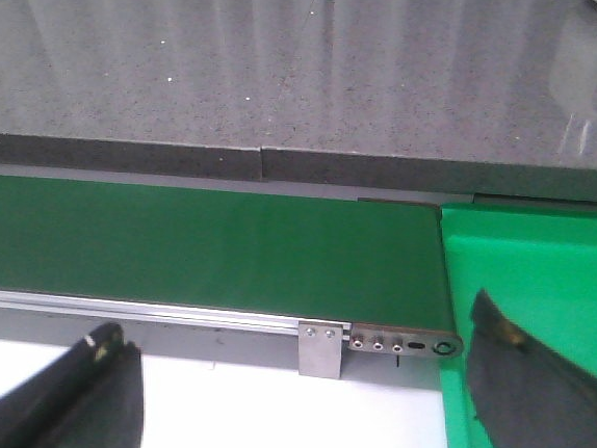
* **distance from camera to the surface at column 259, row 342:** 17.9 inches
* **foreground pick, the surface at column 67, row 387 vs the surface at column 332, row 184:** The surface at column 67, row 387
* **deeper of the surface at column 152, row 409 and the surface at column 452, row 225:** The surface at column 452, row 225
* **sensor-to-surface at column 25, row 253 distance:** 17.2 inches
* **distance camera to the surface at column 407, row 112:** 22.9 inches
